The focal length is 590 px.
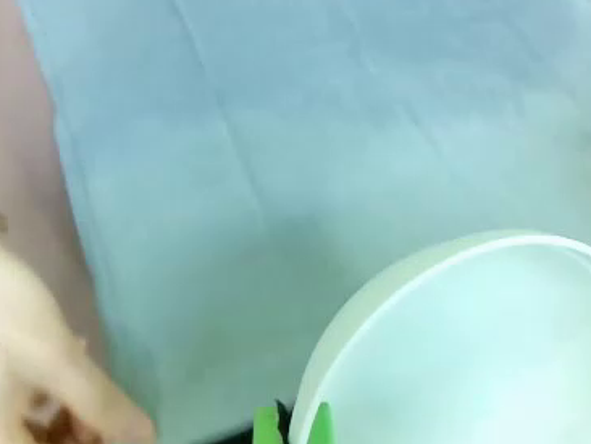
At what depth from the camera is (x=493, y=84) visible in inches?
16.15

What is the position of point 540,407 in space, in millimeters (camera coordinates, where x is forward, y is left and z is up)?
(171, -79, -59)

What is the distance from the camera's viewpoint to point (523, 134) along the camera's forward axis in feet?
1.316

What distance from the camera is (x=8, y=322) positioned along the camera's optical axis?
0.690 ft

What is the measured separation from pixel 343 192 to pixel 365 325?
0.253 metres

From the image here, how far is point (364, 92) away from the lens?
1.300 feet

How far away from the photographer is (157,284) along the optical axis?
0.360m

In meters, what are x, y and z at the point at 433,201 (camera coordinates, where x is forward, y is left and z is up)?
(0.382, -0.092, 0.014)

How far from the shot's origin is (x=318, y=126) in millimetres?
387

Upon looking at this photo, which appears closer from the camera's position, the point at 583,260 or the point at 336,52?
the point at 583,260

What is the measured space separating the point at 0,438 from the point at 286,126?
258mm

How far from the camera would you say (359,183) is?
1.256 ft

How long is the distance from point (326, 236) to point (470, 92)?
15.2 centimetres

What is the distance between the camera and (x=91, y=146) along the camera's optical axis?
1.186ft

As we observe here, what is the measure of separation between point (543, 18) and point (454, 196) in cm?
18.2

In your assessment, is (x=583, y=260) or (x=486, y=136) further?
(x=486, y=136)

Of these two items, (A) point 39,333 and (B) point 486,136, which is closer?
(A) point 39,333
